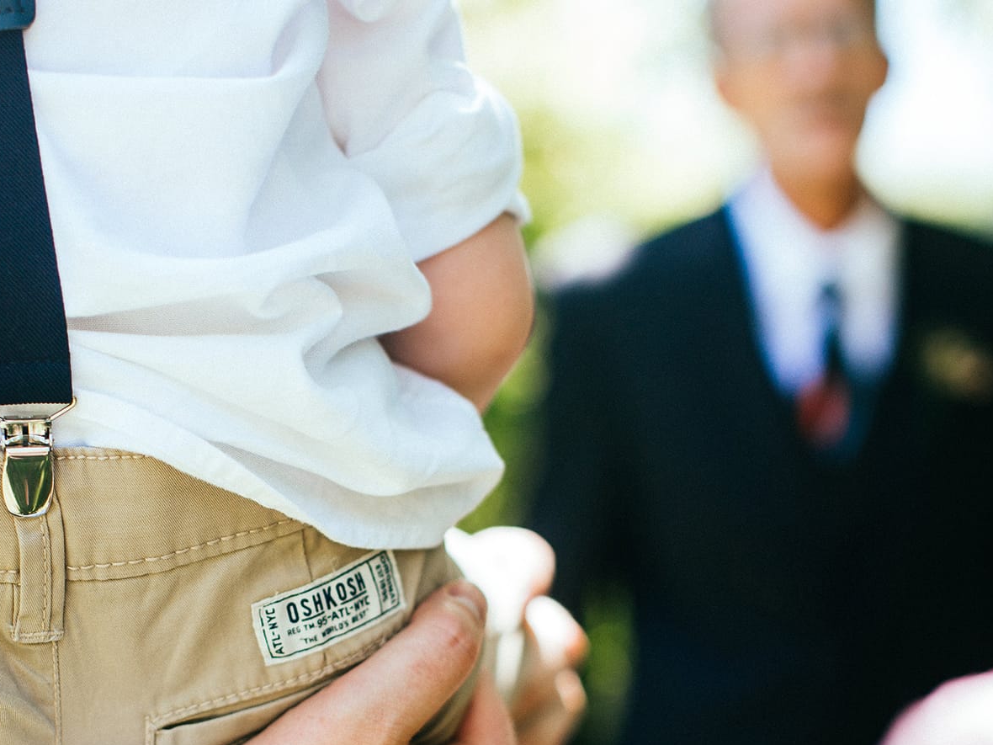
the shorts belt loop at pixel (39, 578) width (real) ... 1.2 cm
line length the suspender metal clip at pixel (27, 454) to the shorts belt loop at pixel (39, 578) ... 3.6 cm
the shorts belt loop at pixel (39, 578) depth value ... 53.9 cm
